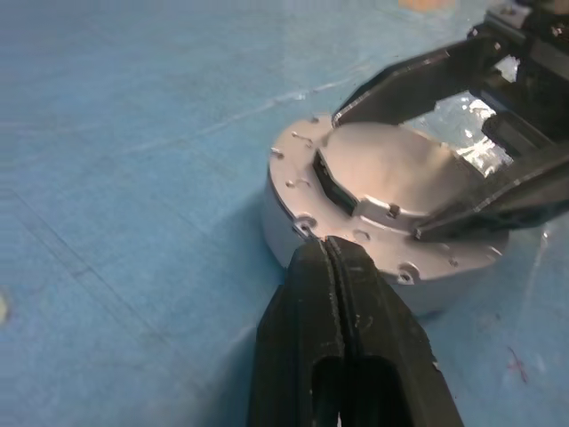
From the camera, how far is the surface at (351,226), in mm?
113 millimeters.

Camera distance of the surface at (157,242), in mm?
Depth: 139 millimeters.

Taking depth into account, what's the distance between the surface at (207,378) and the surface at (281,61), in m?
I'd say 0.248 meters.

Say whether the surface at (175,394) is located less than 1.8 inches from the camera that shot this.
No

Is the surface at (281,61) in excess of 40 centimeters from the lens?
No

